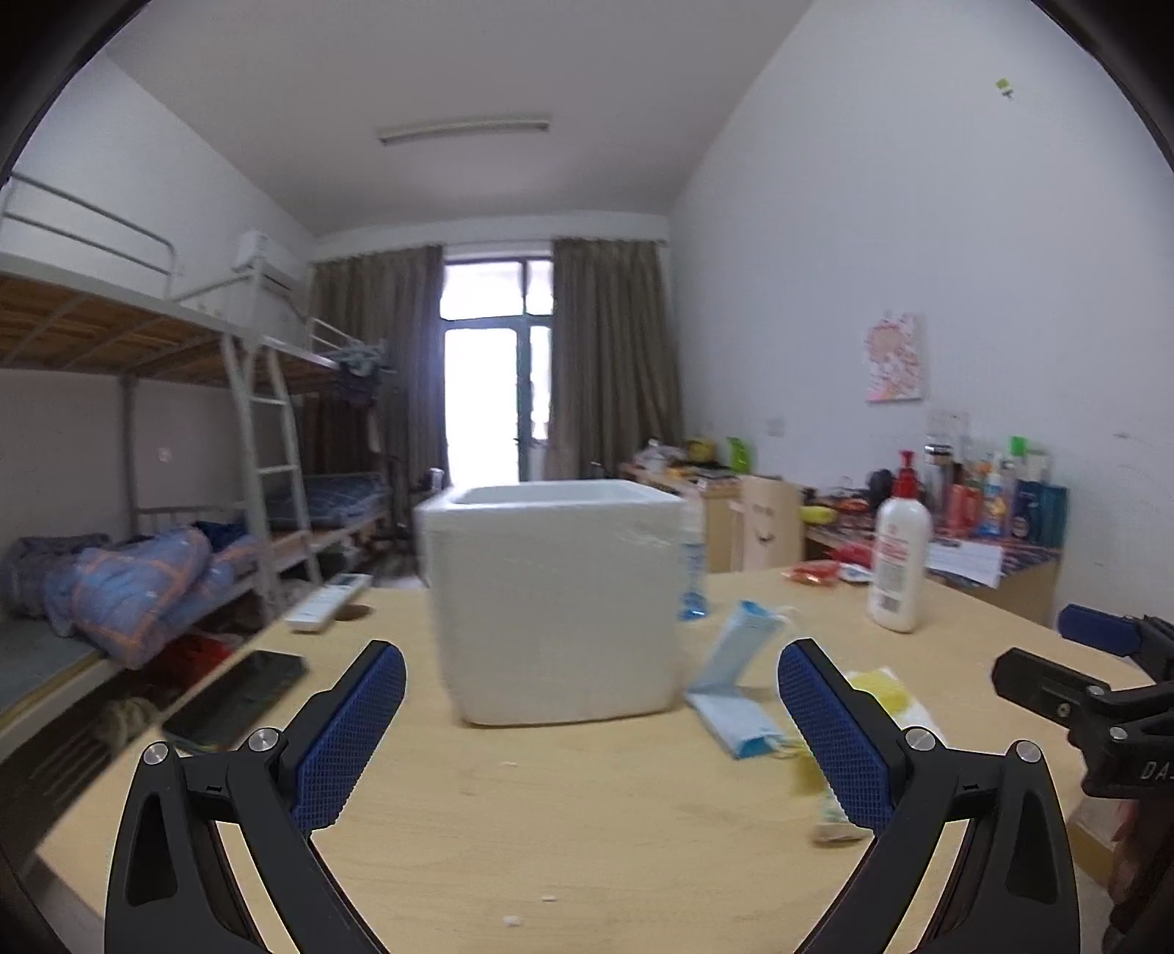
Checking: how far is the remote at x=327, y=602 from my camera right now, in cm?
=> 48.4 cm
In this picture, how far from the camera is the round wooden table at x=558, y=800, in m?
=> 0.225 m
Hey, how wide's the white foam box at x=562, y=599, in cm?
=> 17.4 cm
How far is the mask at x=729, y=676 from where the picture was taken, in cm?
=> 32.9 cm
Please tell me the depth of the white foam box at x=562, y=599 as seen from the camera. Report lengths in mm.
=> 288 mm
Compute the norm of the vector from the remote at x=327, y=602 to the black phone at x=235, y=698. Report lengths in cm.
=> 22.4 cm
